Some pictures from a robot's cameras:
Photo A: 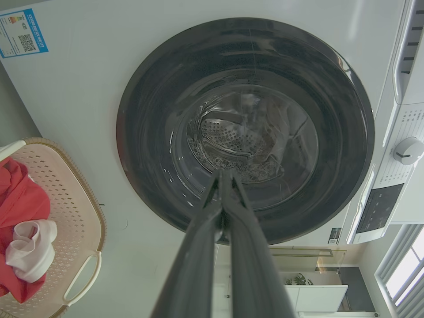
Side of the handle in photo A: left.
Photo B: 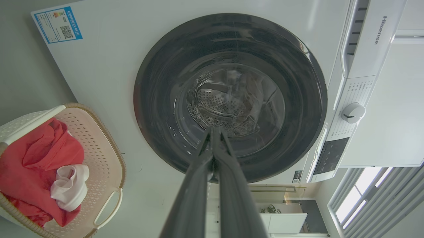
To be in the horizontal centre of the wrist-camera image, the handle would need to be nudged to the right.
